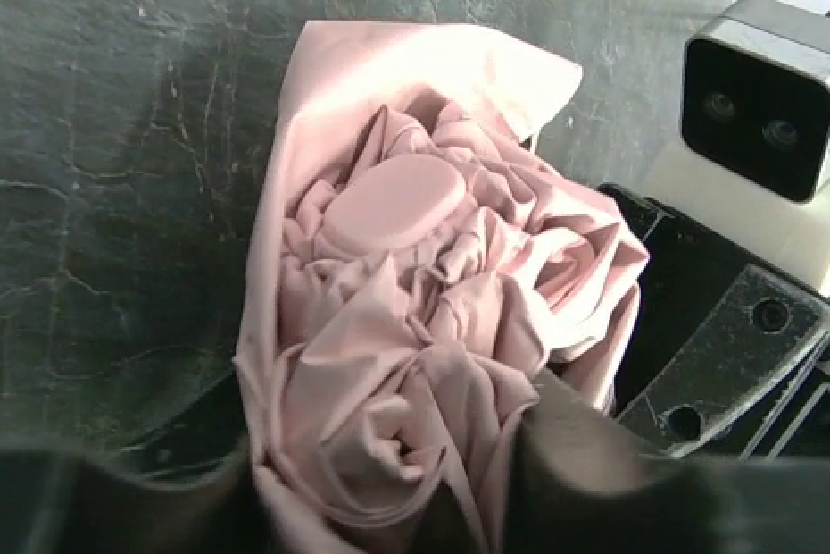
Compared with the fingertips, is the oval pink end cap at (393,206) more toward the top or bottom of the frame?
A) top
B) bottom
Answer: A
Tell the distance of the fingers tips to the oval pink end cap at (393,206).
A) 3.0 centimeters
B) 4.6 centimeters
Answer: B
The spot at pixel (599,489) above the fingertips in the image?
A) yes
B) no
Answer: B
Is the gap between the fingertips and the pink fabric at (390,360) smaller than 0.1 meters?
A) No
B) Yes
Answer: B
